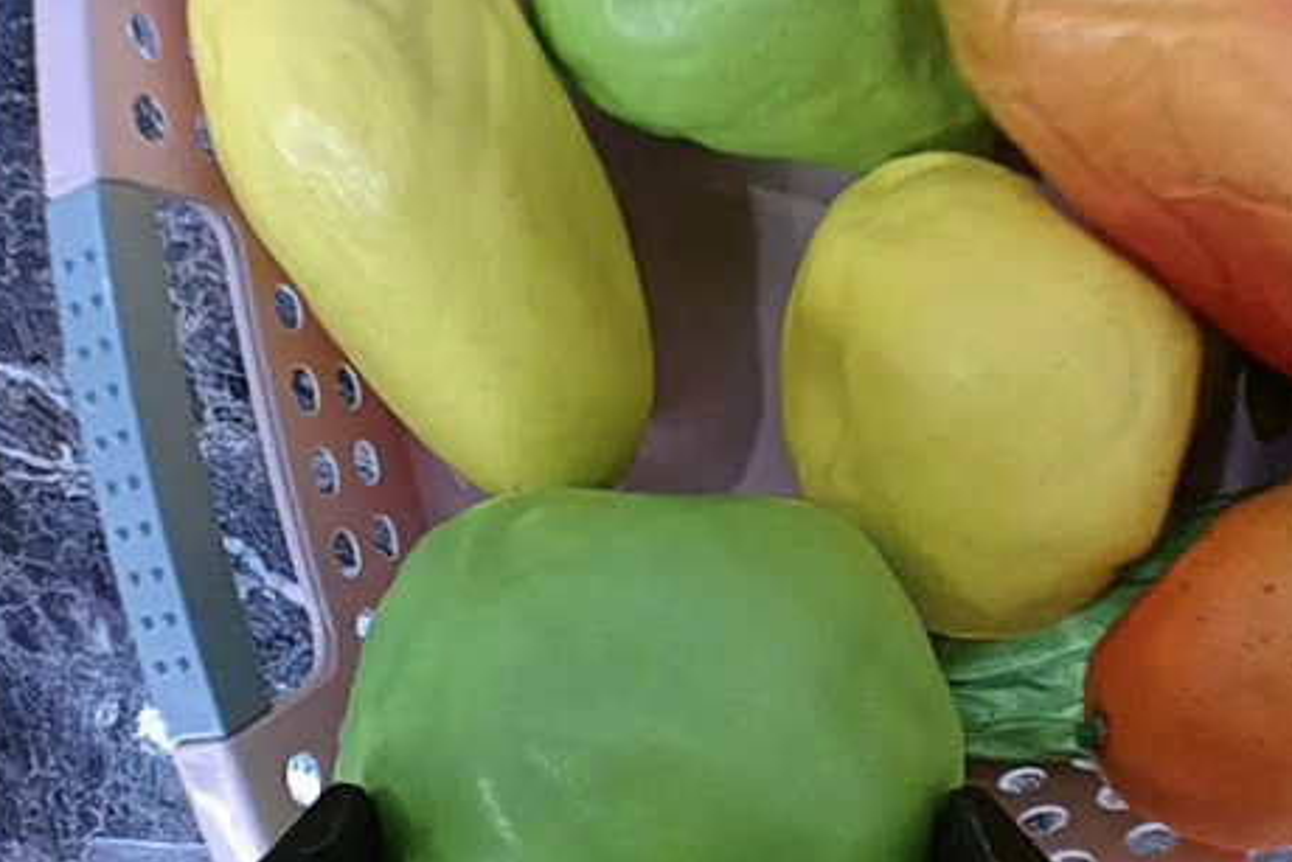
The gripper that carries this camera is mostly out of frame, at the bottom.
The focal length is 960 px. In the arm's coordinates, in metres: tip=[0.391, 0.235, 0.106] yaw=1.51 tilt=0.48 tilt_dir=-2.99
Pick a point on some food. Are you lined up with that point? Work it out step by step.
Food: pixel (653, 737)
Going straight down, the gripper lands at: (656, 840)
Error right in the image: about 0.001 m
Error up in the image: about 0.016 m
Image right, in the arm's axes = (cos(yaw), sin(yaw)) = (cos(1.51), sin(1.51)) = (0.061, 0.998)
Image up, in the arm's axes = (-sin(yaw), cos(yaw)) = (-0.998, 0.061)
Move = error right * image right + error up * image up = 0.001 * (0.061, 0.998) + 0.016 * (-0.998, 0.061) = (-0.016, 0.002) m
Target = tip + move = (0.391, 0.235) + (-0.016, 0.002) = (0.375, 0.237) m
Length of the move = sqrt((-0.016)^2 + 0.002^2) = 0.016 m
Lined up (within 0.02 m)? 0.016 < 0.02, so yes
